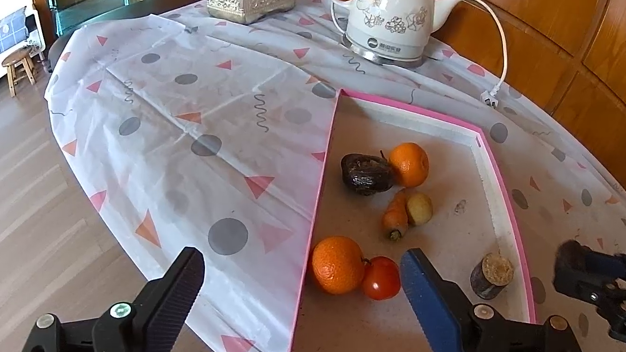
open gripper how much for the dark fruit seen at (x=368, y=175)?
Options: 0.089 m | 0.180 m | 0.044 m
0.044 m
What's the z-distance of the dark fruit seen at (x=368, y=175) from the camera?
Options: 0.230 m | 0.329 m | 0.161 m | 0.470 m
0.230 m
Which is nearest the camera out of the carrot and the white kettle?
Options: the white kettle | the carrot
the carrot
What is the Euclidean distance between the carrot seen at (x=394, y=217) and the white kettle seen at (x=394, y=14)?
Options: 1.136 m | 0.620 m | 0.185 m | 0.338 m
0.338 m
